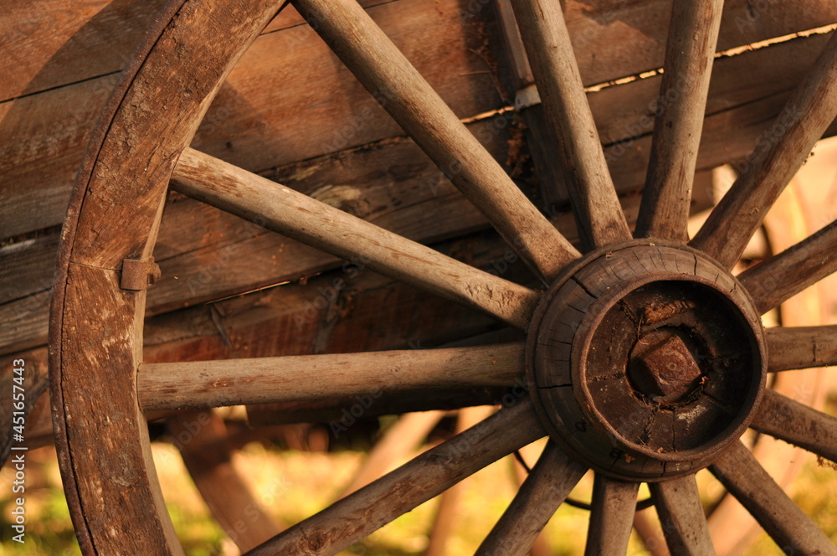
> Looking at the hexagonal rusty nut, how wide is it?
2.2 inches
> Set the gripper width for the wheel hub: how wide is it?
7.8 inches
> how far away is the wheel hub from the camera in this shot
26.8 inches
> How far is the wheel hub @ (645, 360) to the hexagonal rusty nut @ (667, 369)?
0.7 inches
